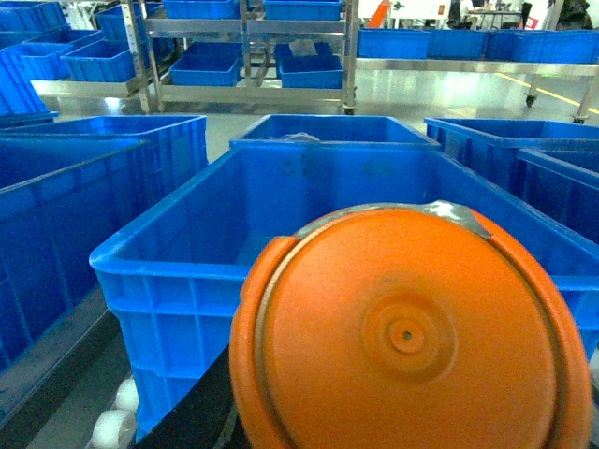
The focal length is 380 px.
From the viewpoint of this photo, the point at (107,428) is 29.5 cm away.
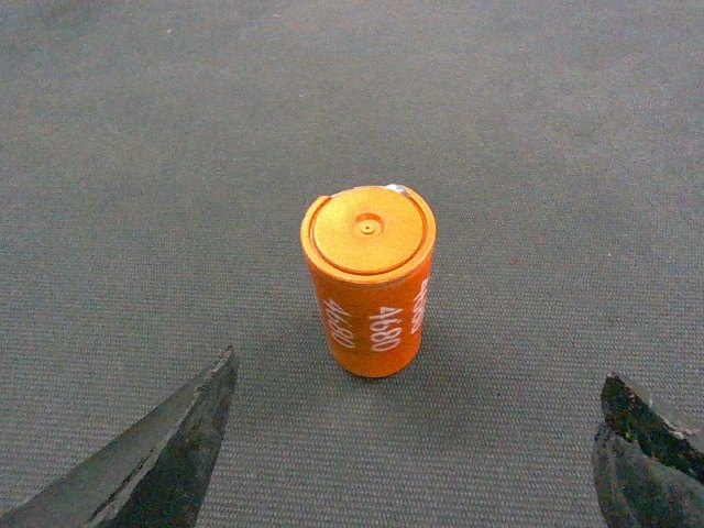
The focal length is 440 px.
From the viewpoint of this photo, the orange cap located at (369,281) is 14.1 cm away.
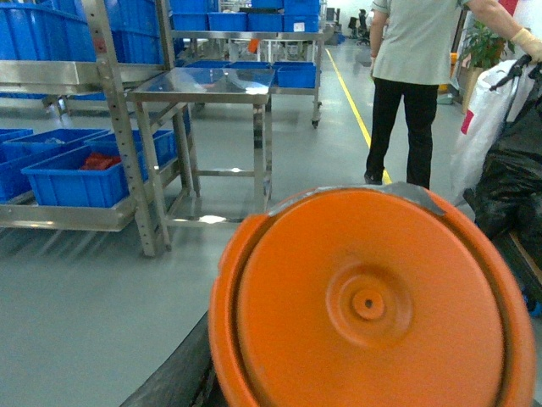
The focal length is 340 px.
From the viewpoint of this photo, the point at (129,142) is 133.9 cm away.
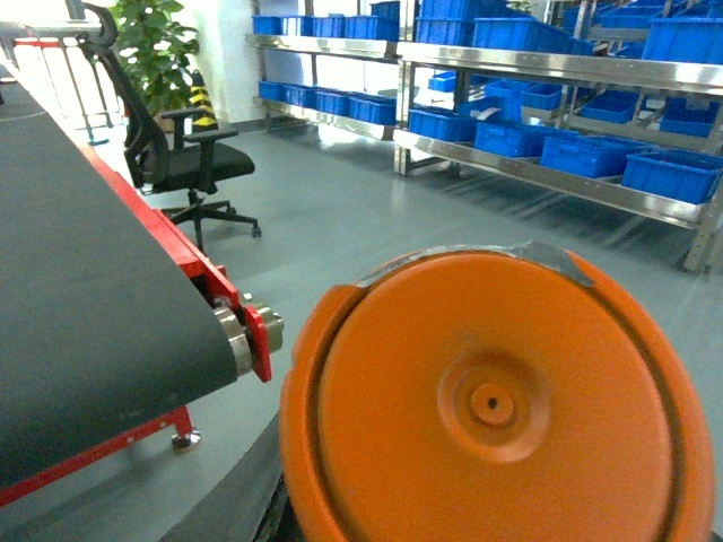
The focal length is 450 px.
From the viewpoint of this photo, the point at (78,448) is 41.4 cm away.
